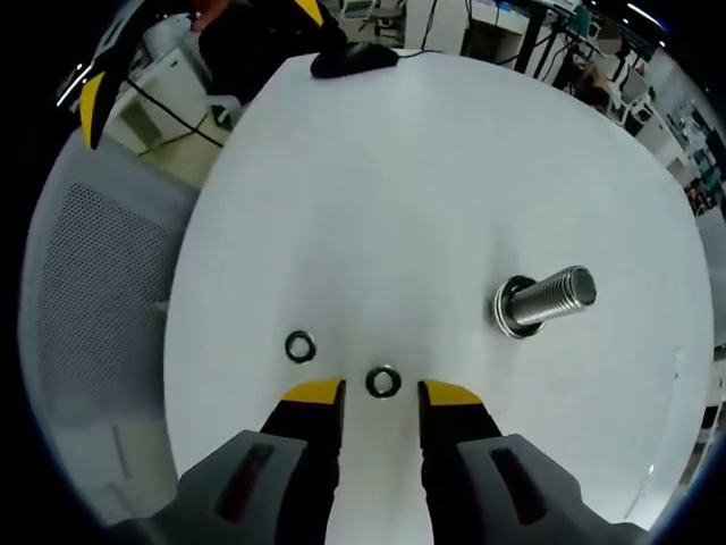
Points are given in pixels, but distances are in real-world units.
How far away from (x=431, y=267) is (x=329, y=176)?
9.6 centimetres

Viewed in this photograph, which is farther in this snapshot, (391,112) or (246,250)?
(391,112)

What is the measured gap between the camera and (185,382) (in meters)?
0.123

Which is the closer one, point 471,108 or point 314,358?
point 314,358

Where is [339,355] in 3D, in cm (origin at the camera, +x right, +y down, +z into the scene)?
(-1.7, 4.3, 12.7)

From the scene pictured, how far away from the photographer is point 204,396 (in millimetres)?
120

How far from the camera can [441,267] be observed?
0.139m

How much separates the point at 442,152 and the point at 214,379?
234mm

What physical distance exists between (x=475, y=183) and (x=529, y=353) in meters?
0.124

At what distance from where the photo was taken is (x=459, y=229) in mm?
146

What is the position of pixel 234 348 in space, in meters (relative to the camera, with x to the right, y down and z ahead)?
(-0.087, 0.045, 0.130)

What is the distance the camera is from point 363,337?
0.425ft

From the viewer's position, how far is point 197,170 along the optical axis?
1136 mm

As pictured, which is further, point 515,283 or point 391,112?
point 391,112

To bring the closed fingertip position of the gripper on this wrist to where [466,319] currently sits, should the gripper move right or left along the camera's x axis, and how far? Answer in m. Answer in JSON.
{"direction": "right", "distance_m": 0.051}

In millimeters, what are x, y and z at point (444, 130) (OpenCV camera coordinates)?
(63, -128, 173)

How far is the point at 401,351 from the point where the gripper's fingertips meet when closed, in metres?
0.025

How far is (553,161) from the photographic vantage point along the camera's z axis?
0.540 ft

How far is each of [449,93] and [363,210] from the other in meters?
0.182

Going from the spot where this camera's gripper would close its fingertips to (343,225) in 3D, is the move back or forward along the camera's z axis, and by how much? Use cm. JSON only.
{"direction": "forward", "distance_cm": 2.4}

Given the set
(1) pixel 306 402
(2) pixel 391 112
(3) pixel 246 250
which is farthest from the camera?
(2) pixel 391 112

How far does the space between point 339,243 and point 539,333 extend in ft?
0.462

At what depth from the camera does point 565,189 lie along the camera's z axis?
155 mm

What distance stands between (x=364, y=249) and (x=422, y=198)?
5.4 centimetres

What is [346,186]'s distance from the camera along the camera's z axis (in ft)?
0.519

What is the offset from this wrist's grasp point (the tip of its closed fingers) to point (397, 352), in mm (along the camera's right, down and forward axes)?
(10, -21, 1)

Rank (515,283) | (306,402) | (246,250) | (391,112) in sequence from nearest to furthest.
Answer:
(306,402)
(515,283)
(246,250)
(391,112)
